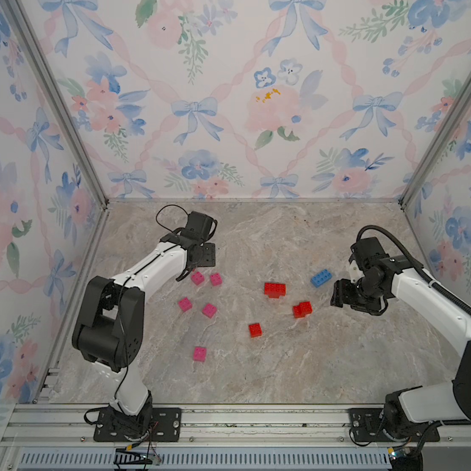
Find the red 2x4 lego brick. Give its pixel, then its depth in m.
(272, 290), 0.951 m
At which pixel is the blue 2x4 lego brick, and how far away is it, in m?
(321, 278), 0.993 m
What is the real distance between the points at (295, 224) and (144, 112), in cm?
63.8
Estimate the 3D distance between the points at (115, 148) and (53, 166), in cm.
21.9
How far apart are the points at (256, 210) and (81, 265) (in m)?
0.658
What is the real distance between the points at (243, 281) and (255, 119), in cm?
52.0
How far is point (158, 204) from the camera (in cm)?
122.9
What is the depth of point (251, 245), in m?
1.102
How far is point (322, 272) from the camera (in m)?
1.012
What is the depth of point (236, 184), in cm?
121.2
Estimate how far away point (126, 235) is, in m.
1.123
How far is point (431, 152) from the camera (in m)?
1.065
